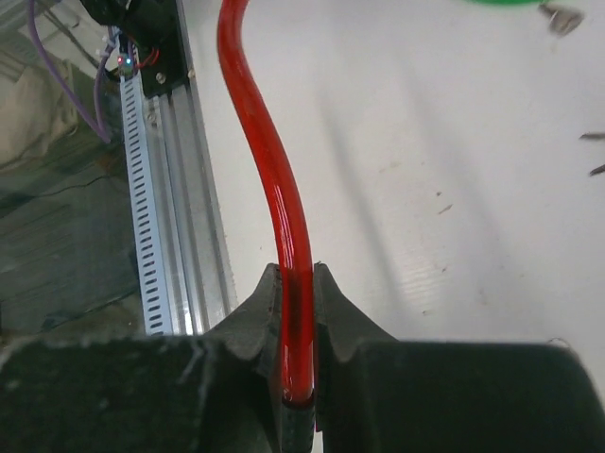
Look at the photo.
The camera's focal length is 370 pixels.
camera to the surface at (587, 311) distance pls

Maybe 29.2 cm.

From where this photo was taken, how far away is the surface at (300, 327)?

12.1 cm or so.

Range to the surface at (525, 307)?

Looks like 30.7 cm.

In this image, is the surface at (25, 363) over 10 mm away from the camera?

yes

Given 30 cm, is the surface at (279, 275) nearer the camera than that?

yes

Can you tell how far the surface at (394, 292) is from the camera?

The surface at (394, 292) sits about 34.6 cm away.

